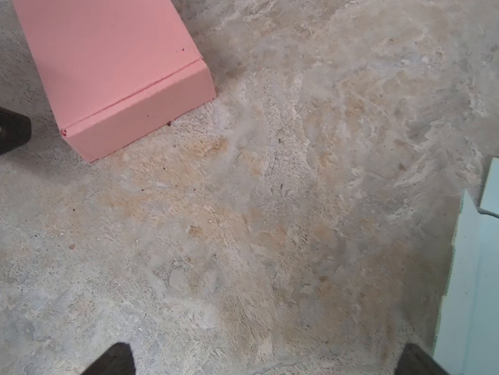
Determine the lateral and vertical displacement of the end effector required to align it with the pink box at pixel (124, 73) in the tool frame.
left 8.7 centimeters, up 5.8 centimeters
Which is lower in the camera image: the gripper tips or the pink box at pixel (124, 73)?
the gripper tips
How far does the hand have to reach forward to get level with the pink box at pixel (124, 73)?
about 15.6 centimeters
